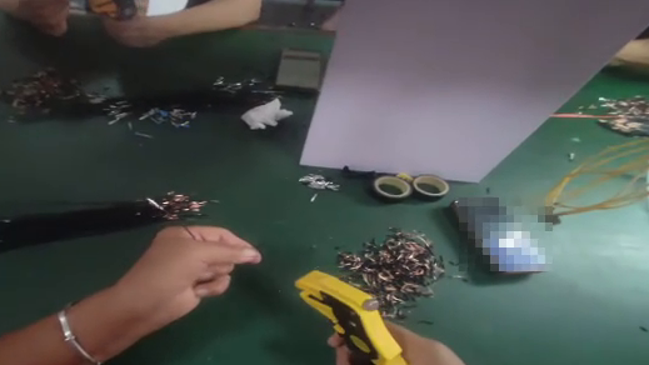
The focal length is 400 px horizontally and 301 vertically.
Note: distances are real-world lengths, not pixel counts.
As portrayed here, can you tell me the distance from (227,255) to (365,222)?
8.88 inches

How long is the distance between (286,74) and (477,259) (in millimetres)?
474

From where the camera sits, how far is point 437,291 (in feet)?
1.44

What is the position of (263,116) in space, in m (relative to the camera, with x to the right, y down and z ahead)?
(-0.092, -0.127, 0.586)

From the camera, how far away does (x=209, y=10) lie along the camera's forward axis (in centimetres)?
74.5

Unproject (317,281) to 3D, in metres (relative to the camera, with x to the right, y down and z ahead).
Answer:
(-0.005, 0.091, 0.274)

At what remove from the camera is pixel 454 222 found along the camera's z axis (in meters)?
0.52

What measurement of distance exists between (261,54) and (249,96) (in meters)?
0.21

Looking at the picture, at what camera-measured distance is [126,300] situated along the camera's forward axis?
0.25 metres

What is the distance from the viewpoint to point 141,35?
644 millimetres

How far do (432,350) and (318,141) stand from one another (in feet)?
1.06

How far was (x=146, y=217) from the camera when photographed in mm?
438

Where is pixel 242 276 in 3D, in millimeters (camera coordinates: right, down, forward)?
(-88, 134, 409)

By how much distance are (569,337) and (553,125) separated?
1.437 ft

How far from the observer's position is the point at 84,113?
0.55 metres

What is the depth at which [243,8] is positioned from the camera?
81.0 cm

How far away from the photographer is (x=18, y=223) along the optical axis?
0.39 metres

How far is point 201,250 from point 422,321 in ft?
0.83
